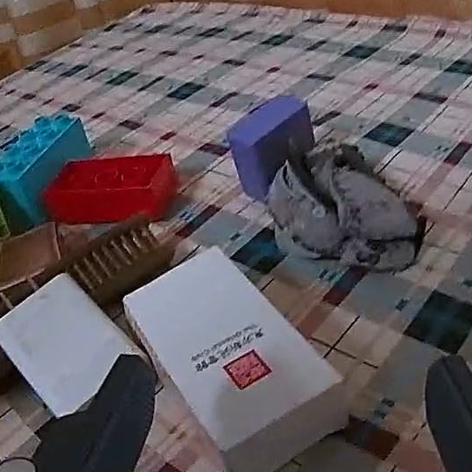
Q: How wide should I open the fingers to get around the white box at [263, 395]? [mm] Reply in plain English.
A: I'd estimate 39 mm.
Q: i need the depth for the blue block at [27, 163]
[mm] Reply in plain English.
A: Around 256 mm.
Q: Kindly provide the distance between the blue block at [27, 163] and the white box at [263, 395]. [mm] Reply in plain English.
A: The distance is about 185 mm.
